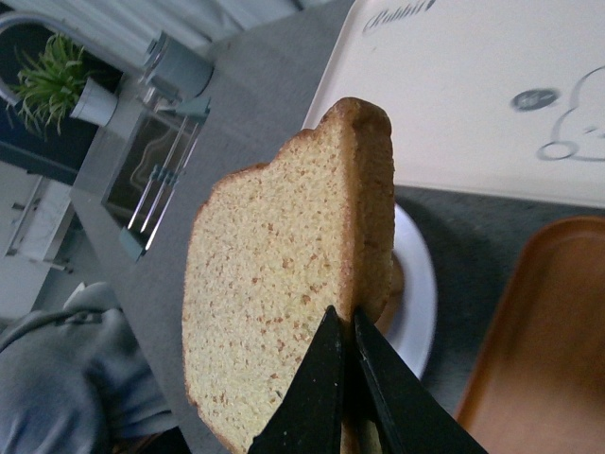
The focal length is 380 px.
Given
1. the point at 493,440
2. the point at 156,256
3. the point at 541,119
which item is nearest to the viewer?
the point at 493,440

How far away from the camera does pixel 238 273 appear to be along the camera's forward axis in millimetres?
155

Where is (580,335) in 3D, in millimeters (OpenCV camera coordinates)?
(156, 58, 210)

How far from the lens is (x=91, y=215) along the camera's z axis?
4.139ft

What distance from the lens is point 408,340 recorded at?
10.20 inches

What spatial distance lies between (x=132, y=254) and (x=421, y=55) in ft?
2.300

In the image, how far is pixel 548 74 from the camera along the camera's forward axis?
10.85 inches

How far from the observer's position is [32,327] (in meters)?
0.827

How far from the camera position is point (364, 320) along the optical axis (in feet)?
0.293

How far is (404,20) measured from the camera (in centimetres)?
42.2

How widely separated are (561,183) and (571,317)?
0.086 m

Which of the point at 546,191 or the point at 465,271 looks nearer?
the point at 546,191

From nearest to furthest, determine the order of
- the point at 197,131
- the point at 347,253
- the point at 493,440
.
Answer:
the point at 347,253 → the point at 493,440 → the point at 197,131

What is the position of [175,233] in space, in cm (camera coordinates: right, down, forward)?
(-23.8, 0.3, 70.3)

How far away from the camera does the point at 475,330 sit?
25.2 centimetres

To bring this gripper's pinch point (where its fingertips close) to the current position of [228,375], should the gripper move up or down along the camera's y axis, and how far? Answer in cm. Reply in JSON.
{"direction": "down", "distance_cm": 3.6}

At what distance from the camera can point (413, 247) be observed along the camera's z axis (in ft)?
0.901

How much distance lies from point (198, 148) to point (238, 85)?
0.494 feet

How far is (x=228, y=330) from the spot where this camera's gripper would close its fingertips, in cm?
7.1

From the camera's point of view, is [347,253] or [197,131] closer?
[347,253]

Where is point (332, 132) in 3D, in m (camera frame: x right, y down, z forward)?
(0.009, -0.029, 0.111)

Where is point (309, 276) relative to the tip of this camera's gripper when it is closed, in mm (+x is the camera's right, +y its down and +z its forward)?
(-6, -9, 11)

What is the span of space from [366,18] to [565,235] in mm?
379

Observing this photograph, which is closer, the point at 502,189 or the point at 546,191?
the point at 546,191

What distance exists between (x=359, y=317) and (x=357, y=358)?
0.011 metres

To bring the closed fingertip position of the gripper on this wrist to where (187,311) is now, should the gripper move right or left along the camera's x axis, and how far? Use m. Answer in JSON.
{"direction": "left", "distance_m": 0.069}
